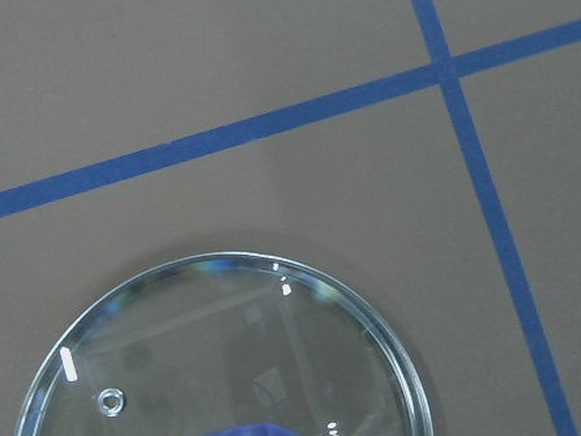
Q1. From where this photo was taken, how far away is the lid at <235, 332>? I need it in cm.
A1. 25.9 centimetres

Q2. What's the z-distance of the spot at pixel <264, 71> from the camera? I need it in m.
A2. 0.266 metres

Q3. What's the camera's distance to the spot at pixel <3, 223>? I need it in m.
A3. 0.241 metres

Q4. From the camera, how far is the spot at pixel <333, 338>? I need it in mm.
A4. 268 millimetres

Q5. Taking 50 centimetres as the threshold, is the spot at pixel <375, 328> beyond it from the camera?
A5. No

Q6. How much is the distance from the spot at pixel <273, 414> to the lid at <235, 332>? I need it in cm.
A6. 3.9 centimetres

